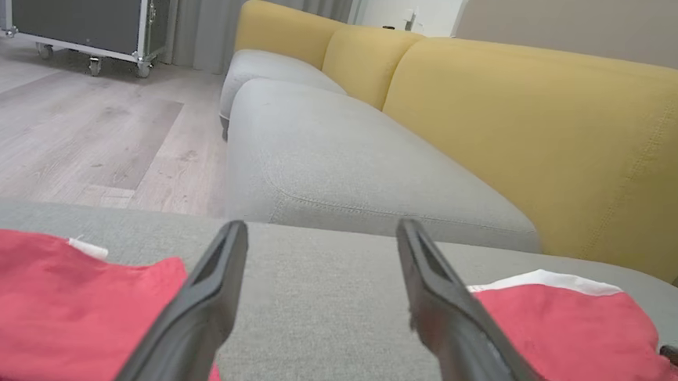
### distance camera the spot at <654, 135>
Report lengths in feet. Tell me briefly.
Approximately 2.2 ft.

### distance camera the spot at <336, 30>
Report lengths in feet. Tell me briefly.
Approximately 8.5 ft.

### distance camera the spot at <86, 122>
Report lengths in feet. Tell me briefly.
Approximately 4.9 ft.

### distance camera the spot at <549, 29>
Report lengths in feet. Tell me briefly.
Approximately 4.2 ft.

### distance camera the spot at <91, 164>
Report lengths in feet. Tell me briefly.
Approximately 3.9 ft.

